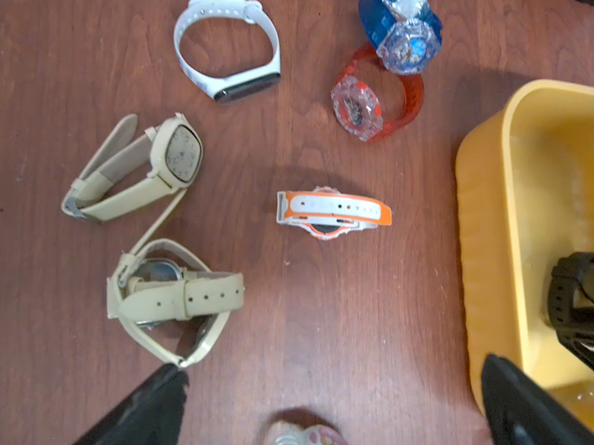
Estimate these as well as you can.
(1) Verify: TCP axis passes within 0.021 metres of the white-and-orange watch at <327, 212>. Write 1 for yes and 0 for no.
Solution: 1
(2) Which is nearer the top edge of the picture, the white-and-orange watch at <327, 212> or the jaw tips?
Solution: The white-and-orange watch at <327, 212> is closer to the top edge than the jaw tips.
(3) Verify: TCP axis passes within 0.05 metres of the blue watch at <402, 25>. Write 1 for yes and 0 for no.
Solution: 0
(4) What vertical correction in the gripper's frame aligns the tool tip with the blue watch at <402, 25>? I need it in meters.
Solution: You'd move 0.082 metres up.
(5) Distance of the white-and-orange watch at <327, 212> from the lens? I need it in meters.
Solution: I'd say 0.183 metres.
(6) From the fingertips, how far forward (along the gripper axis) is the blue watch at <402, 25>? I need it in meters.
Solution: About 0.166 metres.
